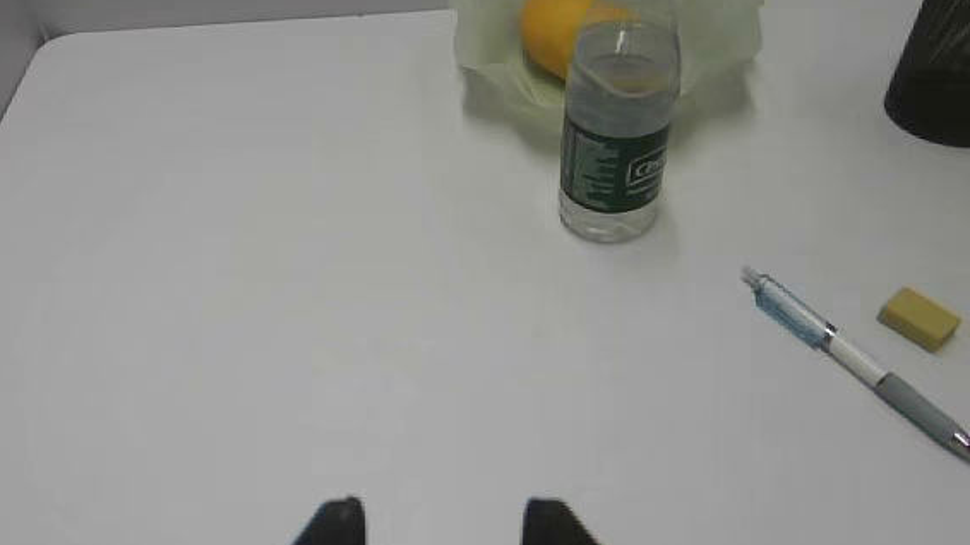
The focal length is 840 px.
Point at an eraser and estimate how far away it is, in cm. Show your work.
Location: (919, 316)
Opposite edges: (908, 338), (931, 300)
Apparent size = √((931 - 908)² + (338 - 300)²) = 44 px
True size ≈ 2.4 cm
Distance = focal length × true size / apparent size = 840 × 2.4 / 44 = 45.8 cm
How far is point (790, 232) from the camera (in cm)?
49.9
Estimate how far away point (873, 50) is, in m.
0.616
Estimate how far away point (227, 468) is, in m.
0.412
